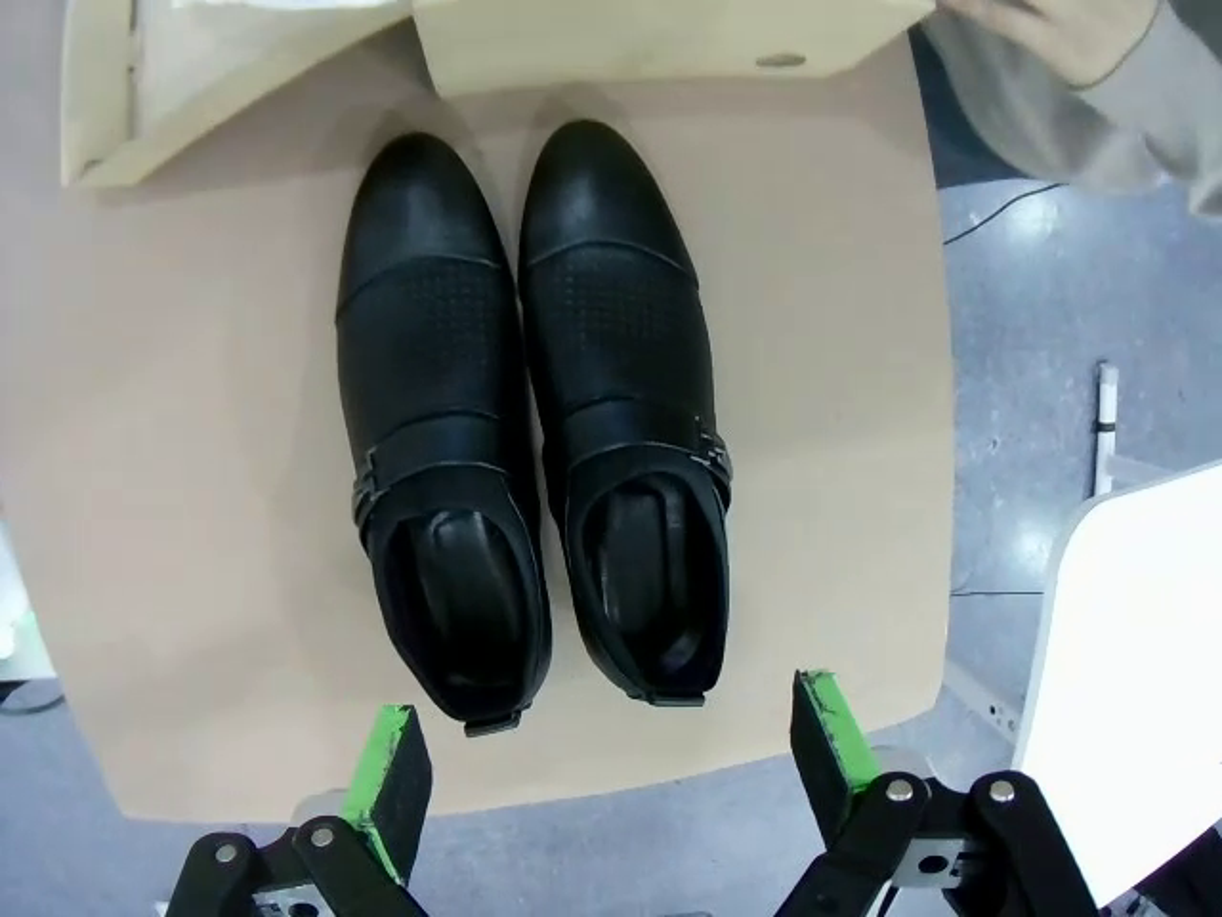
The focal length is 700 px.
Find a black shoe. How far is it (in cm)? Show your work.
Pixel: (617, 335)
Edges: (544, 427), (712, 401)
Span in pixels = √((712 − 544)² + (427 − 401)²) = 170 px
Actual span ≈ 7.7 cm
Distance from the camera = focal length × actual span / span in pixels = 700 × 7.7 / 170 = 31.7 cm
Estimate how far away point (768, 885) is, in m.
1.55
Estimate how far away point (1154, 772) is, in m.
0.53
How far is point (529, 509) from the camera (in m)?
0.28
